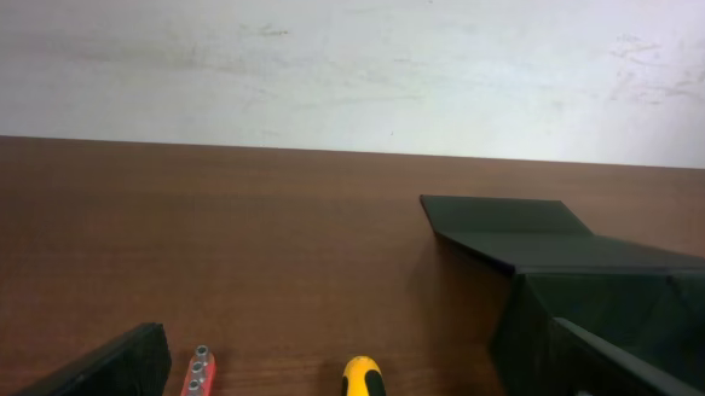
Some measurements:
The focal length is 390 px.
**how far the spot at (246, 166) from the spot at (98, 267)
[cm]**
25

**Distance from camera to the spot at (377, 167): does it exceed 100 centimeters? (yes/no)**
No.

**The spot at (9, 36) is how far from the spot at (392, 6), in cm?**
50

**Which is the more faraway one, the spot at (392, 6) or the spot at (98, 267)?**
spot at (392, 6)

